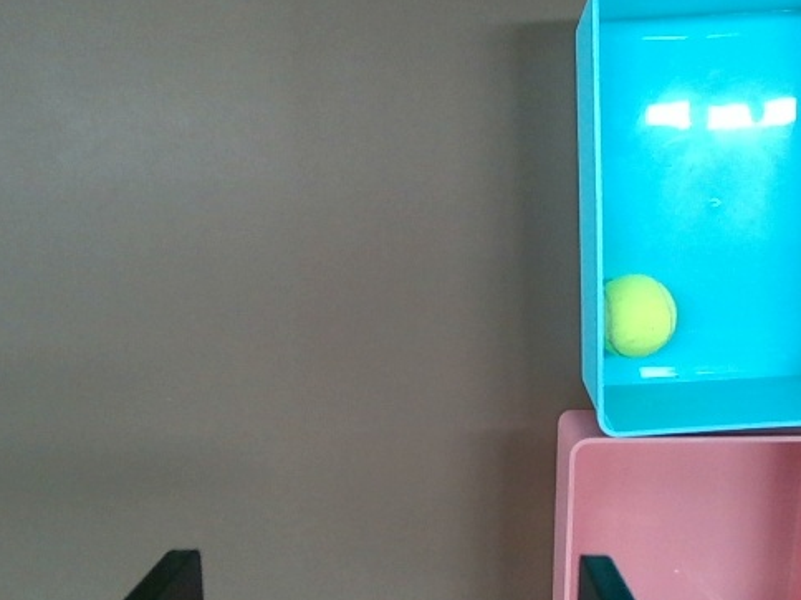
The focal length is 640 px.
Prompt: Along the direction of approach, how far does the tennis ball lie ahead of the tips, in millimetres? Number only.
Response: 330

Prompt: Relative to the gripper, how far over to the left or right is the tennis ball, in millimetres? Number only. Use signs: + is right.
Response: 169

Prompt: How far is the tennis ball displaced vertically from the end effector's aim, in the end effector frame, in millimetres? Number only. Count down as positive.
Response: -43

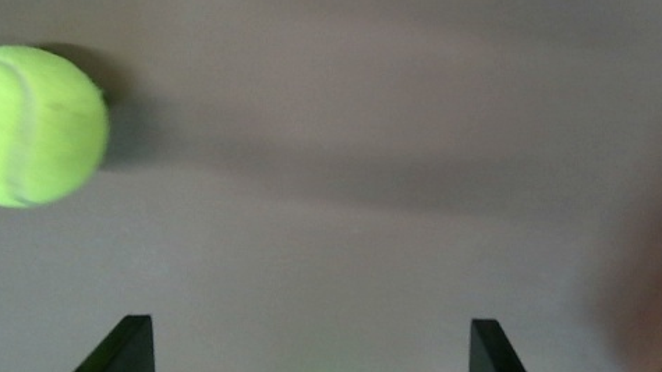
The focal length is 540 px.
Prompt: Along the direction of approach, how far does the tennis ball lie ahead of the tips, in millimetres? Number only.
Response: 51

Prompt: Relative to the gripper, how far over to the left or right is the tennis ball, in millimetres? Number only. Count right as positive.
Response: -120

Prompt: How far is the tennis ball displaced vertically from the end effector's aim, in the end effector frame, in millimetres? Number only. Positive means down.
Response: -61

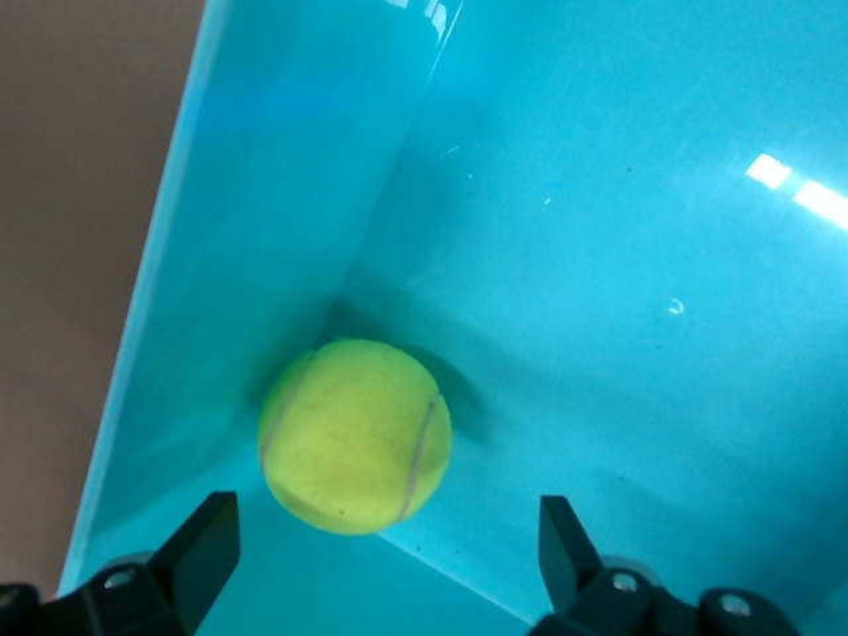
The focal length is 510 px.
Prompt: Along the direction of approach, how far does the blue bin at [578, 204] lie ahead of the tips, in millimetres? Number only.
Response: 16

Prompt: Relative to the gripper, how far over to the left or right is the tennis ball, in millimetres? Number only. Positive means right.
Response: -12

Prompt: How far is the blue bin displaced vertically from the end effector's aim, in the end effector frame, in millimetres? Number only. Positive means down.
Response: -97

